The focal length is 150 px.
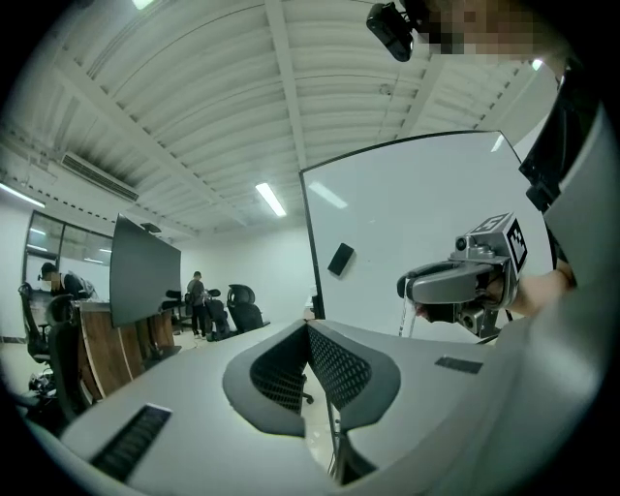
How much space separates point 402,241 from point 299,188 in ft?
9.039

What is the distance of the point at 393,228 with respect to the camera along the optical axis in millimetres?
482

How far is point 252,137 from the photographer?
5.135 ft

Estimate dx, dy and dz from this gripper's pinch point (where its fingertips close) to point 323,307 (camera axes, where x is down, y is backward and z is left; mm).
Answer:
(188, -423, -53)

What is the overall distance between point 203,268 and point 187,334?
6.103 feet

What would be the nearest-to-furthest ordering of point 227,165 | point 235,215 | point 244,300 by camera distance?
point 244,300
point 227,165
point 235,215

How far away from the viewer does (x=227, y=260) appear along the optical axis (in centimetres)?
371.6

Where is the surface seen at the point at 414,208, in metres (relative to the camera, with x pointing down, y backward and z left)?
(-0.133, -0.461, -0.394)

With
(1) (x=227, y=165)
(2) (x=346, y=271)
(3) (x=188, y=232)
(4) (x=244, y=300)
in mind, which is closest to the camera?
(2) (x=346, y=271)

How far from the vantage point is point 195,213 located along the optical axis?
303.5 cm

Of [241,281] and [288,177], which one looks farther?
[241,281]

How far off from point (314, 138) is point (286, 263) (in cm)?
274.6

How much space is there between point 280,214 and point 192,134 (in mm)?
2079

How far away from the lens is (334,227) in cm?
56.6

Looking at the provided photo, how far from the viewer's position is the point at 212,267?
368.7 centimetres

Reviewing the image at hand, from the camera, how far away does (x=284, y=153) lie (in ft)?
6.404

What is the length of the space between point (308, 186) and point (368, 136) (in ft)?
6.413

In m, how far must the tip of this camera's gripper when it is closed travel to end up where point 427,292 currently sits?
0.113

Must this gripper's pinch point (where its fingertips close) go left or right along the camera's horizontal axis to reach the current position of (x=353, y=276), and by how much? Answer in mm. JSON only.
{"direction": "right", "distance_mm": 159}

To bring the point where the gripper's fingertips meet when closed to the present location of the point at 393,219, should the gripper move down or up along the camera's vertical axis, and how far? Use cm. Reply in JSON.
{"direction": "up", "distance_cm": 14.6}

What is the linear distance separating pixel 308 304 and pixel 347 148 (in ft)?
8.429

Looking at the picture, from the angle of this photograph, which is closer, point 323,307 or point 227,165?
point 323,307

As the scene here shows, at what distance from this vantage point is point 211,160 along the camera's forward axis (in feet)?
5.753

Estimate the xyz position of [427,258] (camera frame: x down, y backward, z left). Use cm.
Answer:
(4.7, -42.4, -41.9)

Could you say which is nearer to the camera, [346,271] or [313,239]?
[346,271]

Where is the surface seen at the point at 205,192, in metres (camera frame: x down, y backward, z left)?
(-0.942, -2.237, 1.814)

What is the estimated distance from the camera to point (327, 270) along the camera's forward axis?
55.1cm
